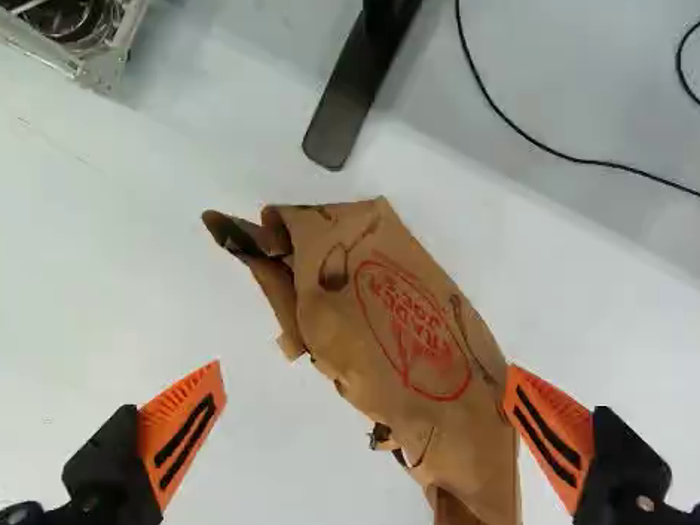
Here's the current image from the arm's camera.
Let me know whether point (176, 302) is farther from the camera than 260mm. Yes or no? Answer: yes
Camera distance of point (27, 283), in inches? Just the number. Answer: 23.3
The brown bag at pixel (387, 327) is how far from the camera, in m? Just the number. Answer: 0.344
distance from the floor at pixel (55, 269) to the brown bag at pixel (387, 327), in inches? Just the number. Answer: 22.4
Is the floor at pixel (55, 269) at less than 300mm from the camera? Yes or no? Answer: no
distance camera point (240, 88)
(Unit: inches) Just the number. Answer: 22.5
